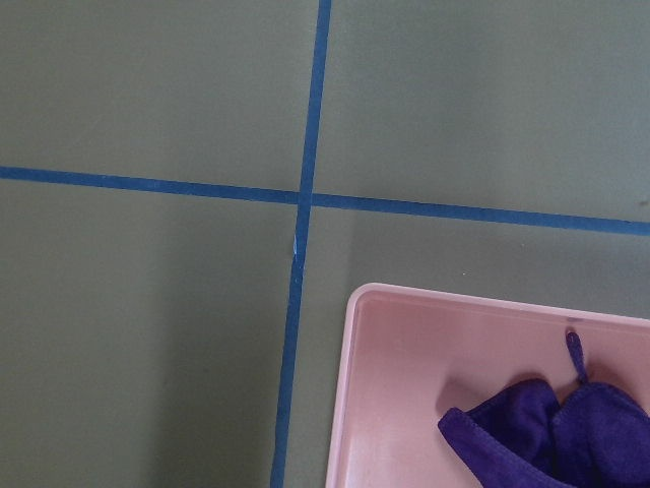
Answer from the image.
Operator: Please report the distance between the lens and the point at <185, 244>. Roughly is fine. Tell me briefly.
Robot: I'd say 371 millimetres.
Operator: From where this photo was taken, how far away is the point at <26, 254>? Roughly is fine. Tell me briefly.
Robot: 375 millimetres or so.
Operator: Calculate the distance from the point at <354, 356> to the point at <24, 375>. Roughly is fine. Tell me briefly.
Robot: My estimate is 260 millimetres.
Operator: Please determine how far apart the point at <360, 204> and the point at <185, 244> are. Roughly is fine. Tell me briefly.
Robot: Best guess: 141 millimetres.
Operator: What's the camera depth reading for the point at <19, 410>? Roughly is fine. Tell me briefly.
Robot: 366 millimetres.
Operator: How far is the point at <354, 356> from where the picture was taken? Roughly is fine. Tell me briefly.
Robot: It's roughly 356 millimetres from the lens.
